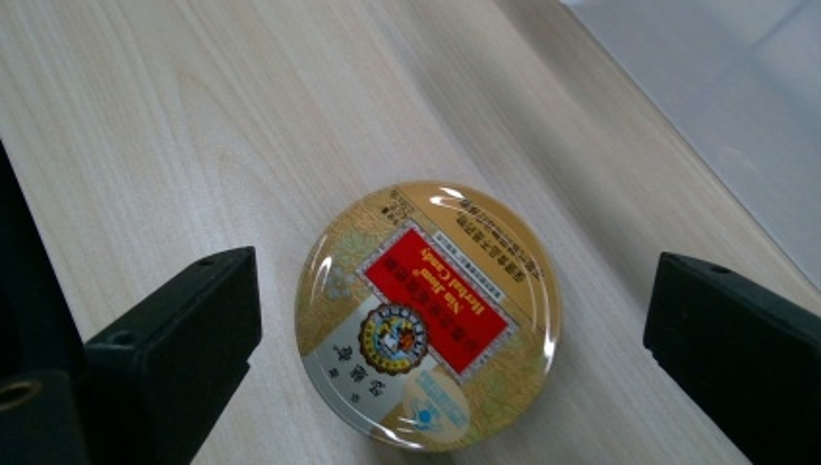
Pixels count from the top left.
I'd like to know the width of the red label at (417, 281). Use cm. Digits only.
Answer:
1.4
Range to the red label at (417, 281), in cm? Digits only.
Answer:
11.1
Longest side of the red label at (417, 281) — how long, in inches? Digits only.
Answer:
1.4
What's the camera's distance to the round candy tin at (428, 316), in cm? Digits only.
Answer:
10.9
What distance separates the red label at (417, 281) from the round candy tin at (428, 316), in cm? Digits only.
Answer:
1.0
